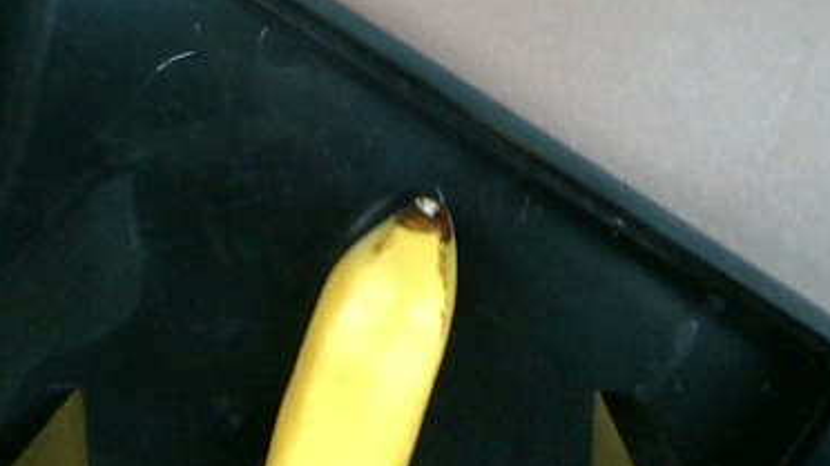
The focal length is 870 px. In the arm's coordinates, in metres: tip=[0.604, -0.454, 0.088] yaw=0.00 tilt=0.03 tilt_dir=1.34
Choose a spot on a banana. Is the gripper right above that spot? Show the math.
Banana: pixel (369, 360)
Spot straight below the gripper: (351, 346)
Error right in the image: about 0.005 m
Error up in the image: about -0.004 m
Image right, in the arm's axes = (cos(yaw), sin(yaw)) = (cos(0.00), sin(0.00)) = (1.000, 0.000)
Image up, in the arm's axes = (-sin(yaw), cos(yaw)) = (0.000, 1.000)
Move = error right * image right + error up * image up = 0.005 * (1.000, 0.000) + (-0.004) * (0.000, 1.000) = (0.005, -0.004) m
Target = tip + move = (0.604, -0.454) + (0.005, -0.004) = (0.609, -0.458) m
Distance to move = sqrt(0.005^2 + (-0.004)^2) = 0.006 m
Lined up (within 0.02 m)? 0.006 < 0.02, so yes
